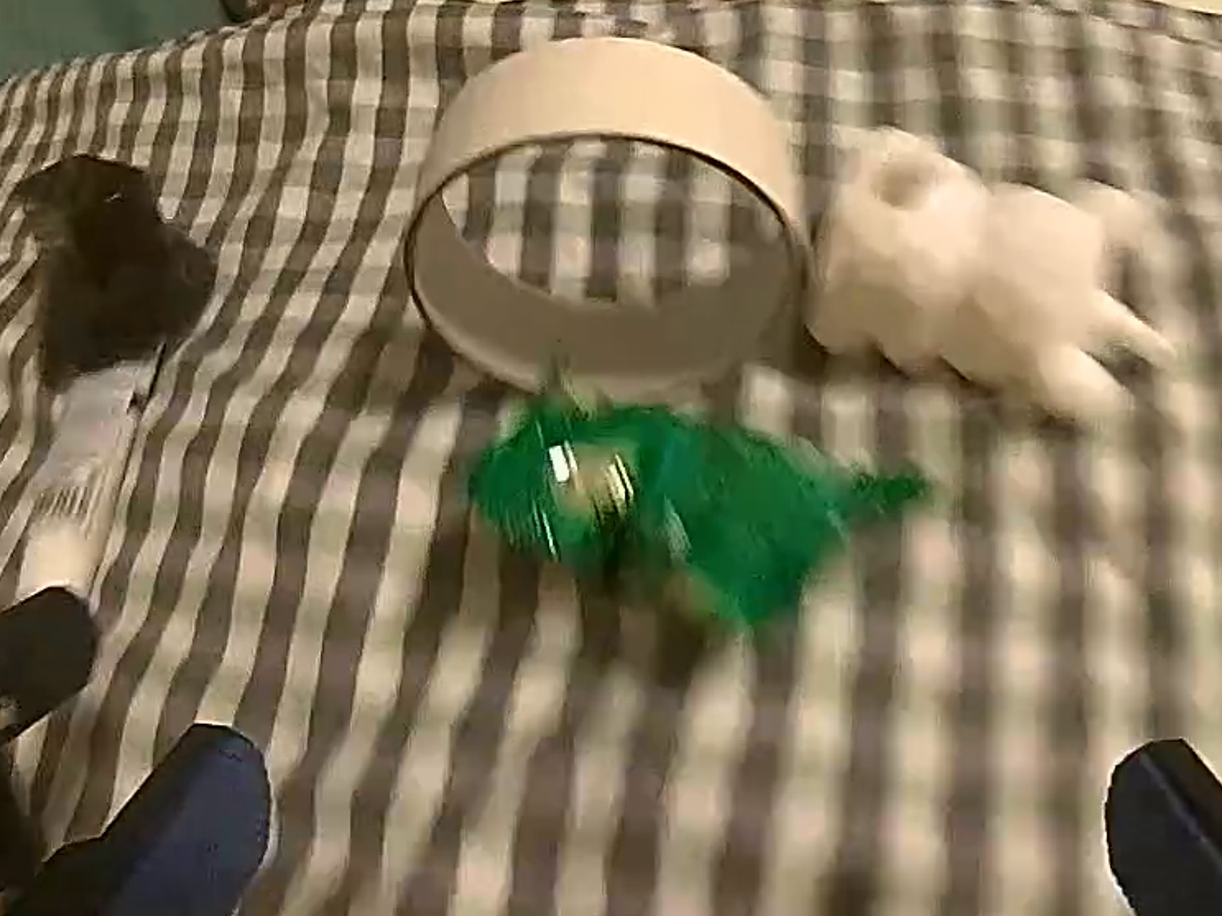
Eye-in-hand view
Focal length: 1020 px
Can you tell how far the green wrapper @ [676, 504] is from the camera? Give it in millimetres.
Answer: about 176 millimetres
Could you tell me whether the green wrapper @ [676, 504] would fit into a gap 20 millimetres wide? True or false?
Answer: false
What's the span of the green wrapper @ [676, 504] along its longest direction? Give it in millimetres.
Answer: about 67 millimetres
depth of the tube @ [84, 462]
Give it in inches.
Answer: about 9.1 inches
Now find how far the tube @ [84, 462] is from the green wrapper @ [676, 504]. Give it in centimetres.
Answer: about 16.5 centimetres
